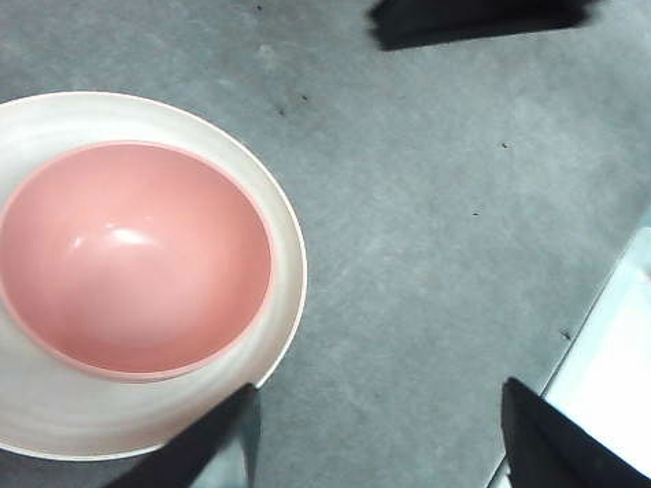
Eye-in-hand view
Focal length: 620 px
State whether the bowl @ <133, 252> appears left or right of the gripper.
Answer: Left.
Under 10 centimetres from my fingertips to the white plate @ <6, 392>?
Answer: No.
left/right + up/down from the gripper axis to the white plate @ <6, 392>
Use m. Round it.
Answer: Left: 0.15 metres and down: 0.07 metres.
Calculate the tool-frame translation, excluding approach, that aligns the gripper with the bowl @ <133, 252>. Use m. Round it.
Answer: Left: 0.14 metres and down: 0.05 metres.
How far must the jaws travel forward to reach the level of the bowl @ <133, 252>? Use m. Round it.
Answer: 0.21 metres.
